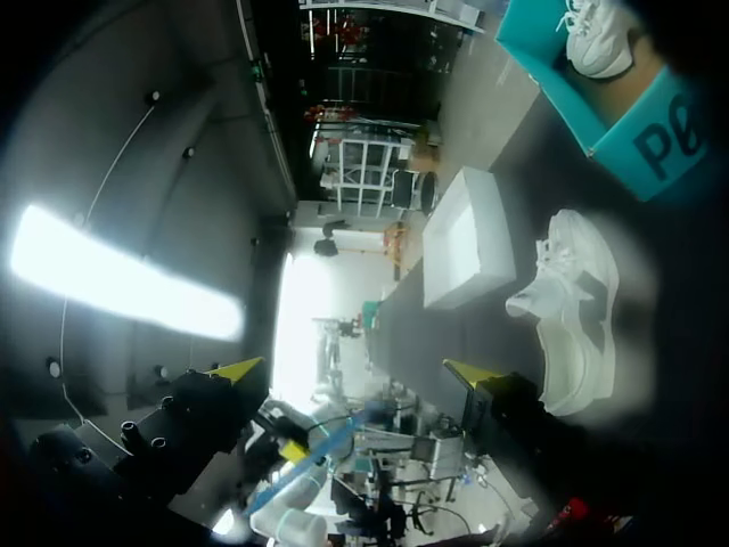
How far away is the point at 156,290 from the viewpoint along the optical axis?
2007 millimetres

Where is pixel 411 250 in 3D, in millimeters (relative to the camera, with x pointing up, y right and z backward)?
(486, 1004, -4331)

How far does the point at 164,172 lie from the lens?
6.270 ft

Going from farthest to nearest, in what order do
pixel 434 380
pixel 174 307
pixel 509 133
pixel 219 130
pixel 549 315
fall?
pixel 219 130 > pixel 174 307 > pixel 509 133 > pixel 434 380 > pixel 549 315

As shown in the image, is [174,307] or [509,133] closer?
[509,133]

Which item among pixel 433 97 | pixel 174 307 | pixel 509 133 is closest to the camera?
pixel 509 133

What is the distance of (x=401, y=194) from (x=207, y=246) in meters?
2.874

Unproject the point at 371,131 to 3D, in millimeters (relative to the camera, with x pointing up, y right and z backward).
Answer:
(2010, 207, -2908)

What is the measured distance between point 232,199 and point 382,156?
8.904 ft

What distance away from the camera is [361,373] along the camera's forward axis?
4.228 metres

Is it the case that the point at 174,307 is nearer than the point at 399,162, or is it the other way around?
the point at 174,307

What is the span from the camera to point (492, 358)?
1.612ft

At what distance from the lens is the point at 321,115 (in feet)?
9.148

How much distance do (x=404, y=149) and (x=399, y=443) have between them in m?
3.639

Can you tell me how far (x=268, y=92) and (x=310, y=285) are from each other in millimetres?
3761

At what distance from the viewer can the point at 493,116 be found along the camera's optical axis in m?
1.514

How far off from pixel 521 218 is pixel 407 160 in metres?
3.384

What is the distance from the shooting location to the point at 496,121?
1492 millimetres

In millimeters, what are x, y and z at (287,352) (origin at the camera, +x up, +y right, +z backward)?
(-1535, -1400, -4562)

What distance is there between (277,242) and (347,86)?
3.936 meters

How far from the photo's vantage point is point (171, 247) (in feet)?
7.579

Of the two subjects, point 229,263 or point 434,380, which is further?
point 229,263

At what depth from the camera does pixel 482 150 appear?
180.9cm
